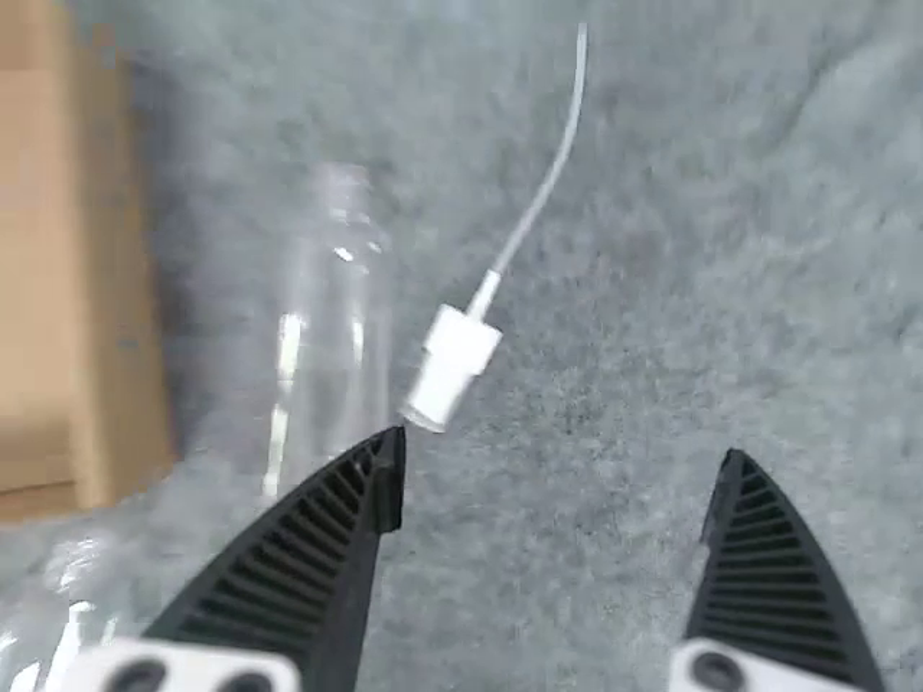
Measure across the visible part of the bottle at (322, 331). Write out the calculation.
Actual span ≈ 4.2 cm
Edge pixels: (278, 327), (390, 338)
Span in pixels = √((390 - 278)² + (338 - 327)²) = 113 px
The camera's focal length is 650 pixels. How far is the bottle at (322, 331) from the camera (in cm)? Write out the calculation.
Depth = focal length × actual span / span in pixels = 650 × 4.2 / 113 = 24.2 cm
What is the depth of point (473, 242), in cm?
24.8
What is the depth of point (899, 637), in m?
0.253
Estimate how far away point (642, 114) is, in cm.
25.3
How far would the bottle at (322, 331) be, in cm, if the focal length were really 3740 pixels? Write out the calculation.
Depth = focal length × actual span / span in pixels = 3740 × 4.2 / 113 = 139.0 cm
